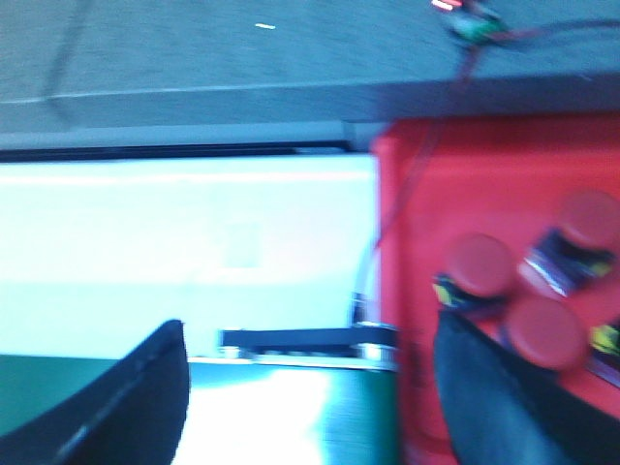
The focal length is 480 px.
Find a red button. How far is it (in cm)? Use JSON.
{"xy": [479, 262], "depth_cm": 27.9}
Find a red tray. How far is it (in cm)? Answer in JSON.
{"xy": [498, 178], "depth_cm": 38.4}
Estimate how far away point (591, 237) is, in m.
0.276
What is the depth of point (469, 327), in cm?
10.2
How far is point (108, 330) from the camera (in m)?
0.380
